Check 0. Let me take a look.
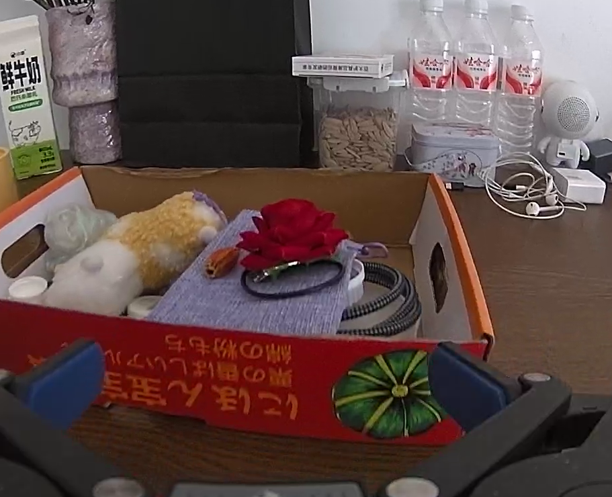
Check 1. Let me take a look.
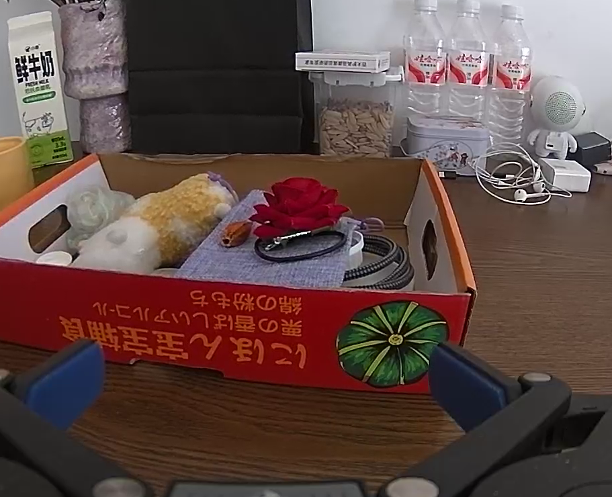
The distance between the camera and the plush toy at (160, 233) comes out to 14 in.
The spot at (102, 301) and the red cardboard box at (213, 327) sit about 3 in from each other.
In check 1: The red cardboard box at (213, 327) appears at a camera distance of 10 in.
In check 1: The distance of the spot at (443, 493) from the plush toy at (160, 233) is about 13 in.
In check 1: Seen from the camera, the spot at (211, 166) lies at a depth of 18 in.
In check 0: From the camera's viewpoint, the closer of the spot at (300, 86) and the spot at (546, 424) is the spot at (546, 424).
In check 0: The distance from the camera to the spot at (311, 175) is 16 in.
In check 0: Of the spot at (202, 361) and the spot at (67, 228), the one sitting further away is the spot at (67, 228).
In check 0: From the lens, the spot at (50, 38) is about 24 in away.
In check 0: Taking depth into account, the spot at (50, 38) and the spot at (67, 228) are 16 in apart.
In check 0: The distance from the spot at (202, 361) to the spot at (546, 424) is 7 in.
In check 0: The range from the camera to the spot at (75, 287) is 11 in.
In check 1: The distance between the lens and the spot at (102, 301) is 10 in.
